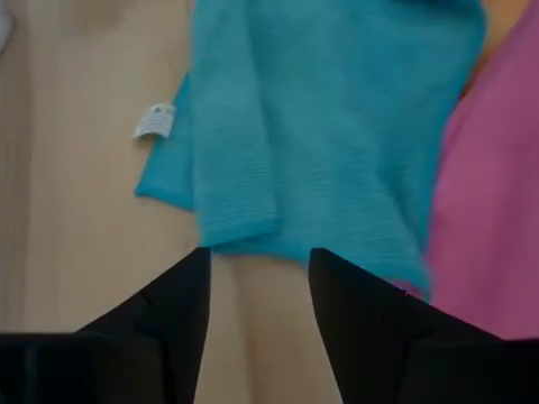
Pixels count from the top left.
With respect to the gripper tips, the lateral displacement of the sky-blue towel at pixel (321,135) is 0.034 m to the right.
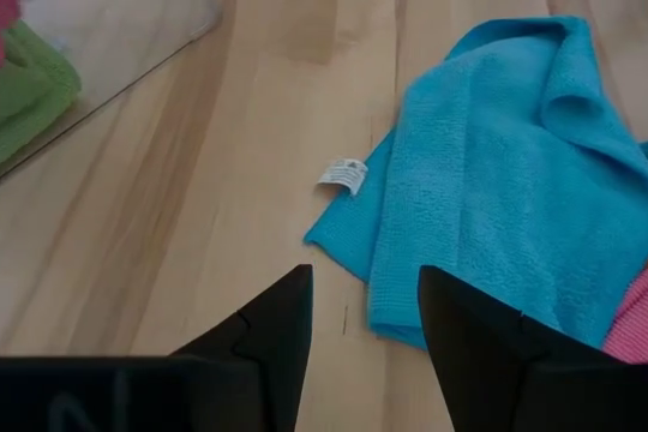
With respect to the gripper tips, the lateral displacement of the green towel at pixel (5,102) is 0.161 m to the left.
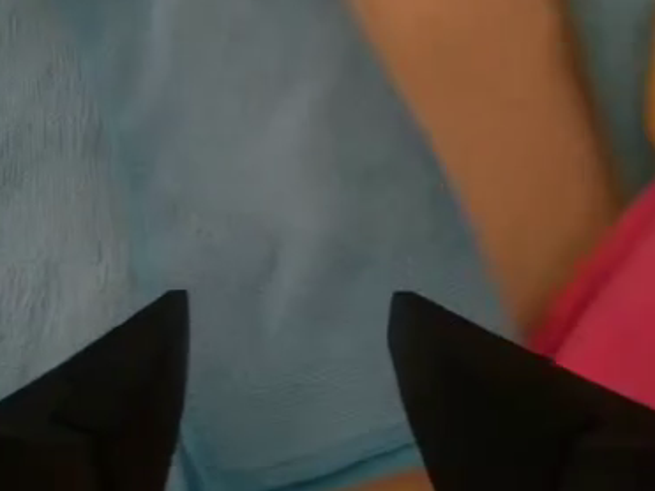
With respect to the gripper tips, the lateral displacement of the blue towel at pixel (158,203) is 0.041 m to the left.
